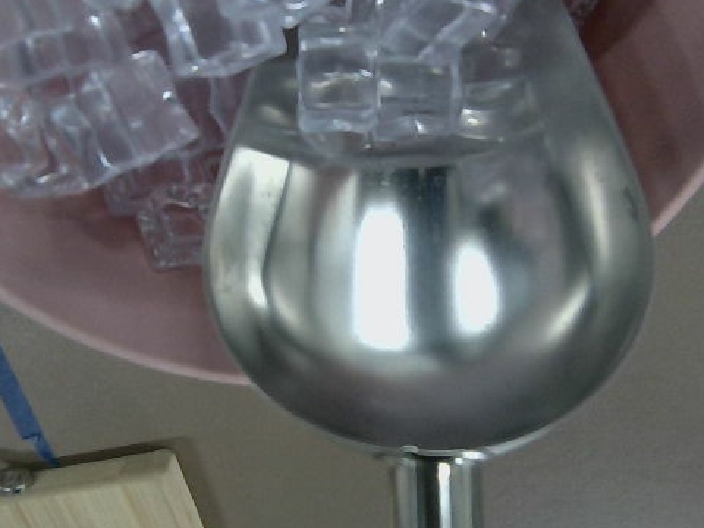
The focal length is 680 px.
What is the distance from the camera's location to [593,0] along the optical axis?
191mm

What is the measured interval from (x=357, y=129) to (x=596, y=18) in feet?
0.31

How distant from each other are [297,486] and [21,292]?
179mm

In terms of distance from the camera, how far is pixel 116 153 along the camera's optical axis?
16.6 centimetres

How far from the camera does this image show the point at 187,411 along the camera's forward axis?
291mm

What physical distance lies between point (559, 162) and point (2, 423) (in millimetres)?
264

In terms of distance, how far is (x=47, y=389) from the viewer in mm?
286

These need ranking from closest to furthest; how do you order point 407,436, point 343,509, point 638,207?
point 407,436 < point 638,207 < point 343,509

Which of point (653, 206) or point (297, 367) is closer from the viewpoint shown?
point (297, 367)

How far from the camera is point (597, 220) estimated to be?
0.445 ft

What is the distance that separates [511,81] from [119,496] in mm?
241

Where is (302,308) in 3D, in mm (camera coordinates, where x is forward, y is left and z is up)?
(133, 10, -9)

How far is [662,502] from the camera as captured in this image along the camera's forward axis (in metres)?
0.32

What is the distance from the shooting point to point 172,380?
0.28 metres

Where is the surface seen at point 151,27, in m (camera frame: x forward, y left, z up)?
(0.157, 0.045, 0.054)

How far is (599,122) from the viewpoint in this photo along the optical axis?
14.2 centimetres

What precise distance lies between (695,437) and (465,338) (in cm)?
22.8

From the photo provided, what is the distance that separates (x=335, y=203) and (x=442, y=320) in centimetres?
3.1

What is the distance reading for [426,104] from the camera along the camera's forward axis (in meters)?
0.14

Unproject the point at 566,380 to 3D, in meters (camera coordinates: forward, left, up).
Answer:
(0.129, -0.041, -0.022)

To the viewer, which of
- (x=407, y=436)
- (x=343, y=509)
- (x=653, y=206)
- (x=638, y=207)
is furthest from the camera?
(x=343, y=509)

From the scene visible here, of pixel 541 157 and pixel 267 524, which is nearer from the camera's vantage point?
pixel 541 157
